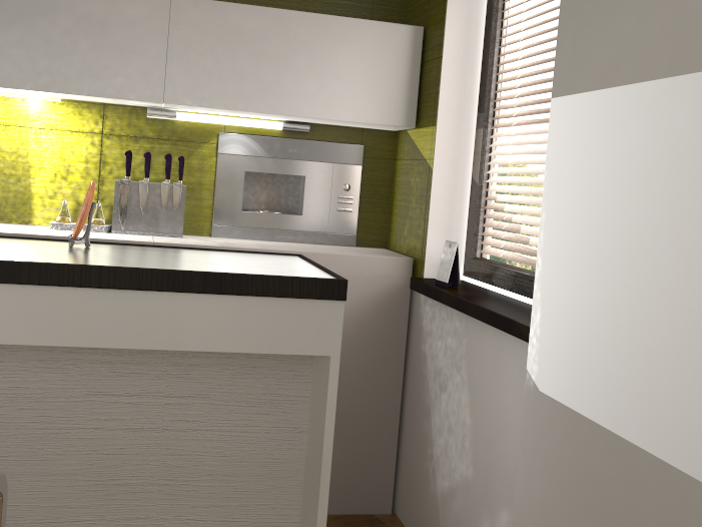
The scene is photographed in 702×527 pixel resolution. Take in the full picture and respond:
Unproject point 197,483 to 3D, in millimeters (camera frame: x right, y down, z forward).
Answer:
(-413, 591, 2418)

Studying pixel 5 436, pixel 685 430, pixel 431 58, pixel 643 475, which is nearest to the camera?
pixel 685 430

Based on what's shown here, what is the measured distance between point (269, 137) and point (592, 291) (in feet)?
7.17

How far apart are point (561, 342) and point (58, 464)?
4.35ft

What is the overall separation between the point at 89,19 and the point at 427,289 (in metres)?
1.68

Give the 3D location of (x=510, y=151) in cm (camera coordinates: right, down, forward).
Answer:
(60, -42, 333)

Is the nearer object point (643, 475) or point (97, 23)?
point (643, 475)

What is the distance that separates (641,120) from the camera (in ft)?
6.25

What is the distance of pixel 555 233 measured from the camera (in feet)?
7.44

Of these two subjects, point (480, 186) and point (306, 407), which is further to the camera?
point (480, 186)

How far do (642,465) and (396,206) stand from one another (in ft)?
7.66

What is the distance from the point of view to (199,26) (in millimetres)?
3521

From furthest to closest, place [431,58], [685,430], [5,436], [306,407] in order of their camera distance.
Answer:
[431,58] → [306,407] → [5,436] → [685,430]

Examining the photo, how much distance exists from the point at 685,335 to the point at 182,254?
1.42 meters

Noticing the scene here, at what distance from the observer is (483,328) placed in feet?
9.80

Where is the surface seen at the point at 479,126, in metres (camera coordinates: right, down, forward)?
(0.51, -0.55, 3.53)

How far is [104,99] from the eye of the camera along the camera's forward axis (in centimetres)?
357

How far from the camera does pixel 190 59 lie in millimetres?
3526

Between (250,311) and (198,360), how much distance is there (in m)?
0.29

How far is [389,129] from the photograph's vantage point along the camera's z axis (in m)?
4.02

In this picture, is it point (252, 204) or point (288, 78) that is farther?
point (252, 204)

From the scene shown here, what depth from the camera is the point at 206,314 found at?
85.3 inches

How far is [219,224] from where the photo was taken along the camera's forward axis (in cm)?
395
